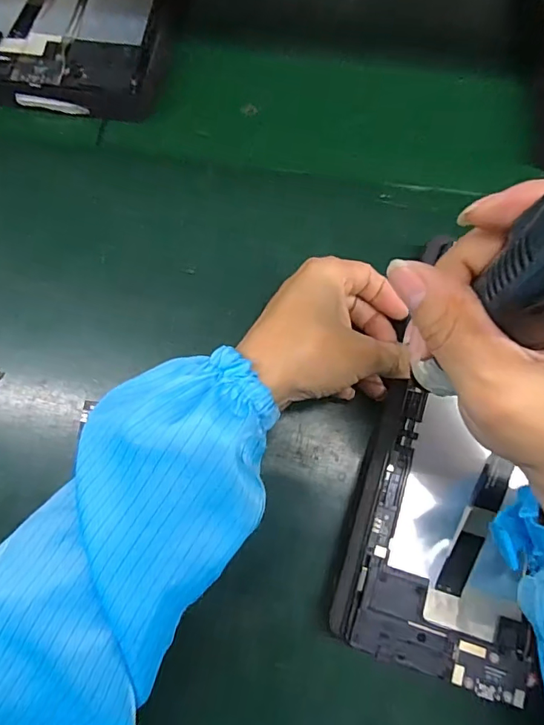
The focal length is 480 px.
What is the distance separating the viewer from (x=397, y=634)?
0.255 m

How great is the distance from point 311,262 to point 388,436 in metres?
0.110

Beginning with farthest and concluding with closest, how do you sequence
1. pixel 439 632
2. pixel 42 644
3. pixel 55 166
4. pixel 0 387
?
1. pixel 55 166
2. pixel 0 387
3. pixel 439 632
4. pixel 42 644

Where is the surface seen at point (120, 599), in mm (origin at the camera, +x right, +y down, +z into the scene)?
(-65, 101, 204)

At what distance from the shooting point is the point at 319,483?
29.6cm

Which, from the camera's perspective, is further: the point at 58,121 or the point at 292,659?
the point at 58,121

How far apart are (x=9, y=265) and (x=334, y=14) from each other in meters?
0.825

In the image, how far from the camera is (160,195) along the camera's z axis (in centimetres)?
33.3

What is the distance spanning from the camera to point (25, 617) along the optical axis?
0.672ft

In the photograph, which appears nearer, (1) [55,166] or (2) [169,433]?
(2) [169,433]

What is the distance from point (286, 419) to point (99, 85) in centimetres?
27.0

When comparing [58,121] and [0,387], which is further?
[58,121]

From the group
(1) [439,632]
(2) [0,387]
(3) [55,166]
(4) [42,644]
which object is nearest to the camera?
(4) [42,644]

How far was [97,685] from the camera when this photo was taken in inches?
8.35

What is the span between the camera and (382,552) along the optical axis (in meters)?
0.263

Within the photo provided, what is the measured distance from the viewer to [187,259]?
321 millimetres

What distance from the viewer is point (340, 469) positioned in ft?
0.979

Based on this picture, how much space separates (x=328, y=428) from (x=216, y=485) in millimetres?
118

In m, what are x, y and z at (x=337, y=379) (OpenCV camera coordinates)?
(0.034, 0.009, 0.244)

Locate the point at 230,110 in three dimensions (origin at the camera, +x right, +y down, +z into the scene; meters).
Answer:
(-0.031, -0.191, 0.357)

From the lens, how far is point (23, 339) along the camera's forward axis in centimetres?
30.7

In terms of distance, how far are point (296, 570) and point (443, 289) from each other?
197 mm
